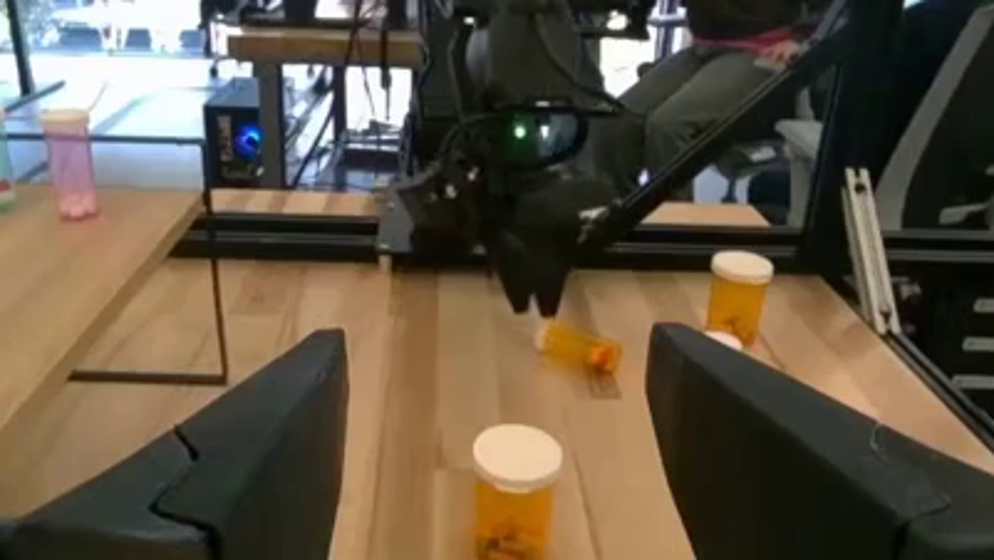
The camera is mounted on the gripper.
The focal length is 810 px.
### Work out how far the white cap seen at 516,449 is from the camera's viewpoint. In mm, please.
413 mm

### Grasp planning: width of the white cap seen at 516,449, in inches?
1.7 in

